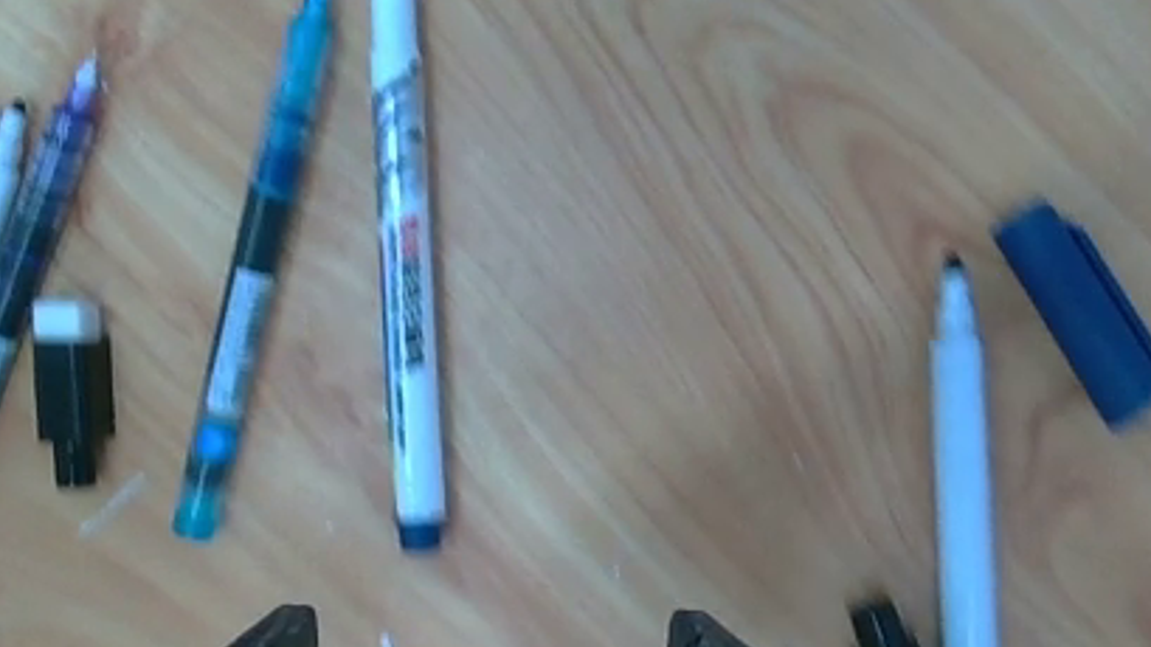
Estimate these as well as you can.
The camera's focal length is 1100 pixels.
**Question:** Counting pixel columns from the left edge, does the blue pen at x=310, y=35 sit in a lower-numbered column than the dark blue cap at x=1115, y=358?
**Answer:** yes

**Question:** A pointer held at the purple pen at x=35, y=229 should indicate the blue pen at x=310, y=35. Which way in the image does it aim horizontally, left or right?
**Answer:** right

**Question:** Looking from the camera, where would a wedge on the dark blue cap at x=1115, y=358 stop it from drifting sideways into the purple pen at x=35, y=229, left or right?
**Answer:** left

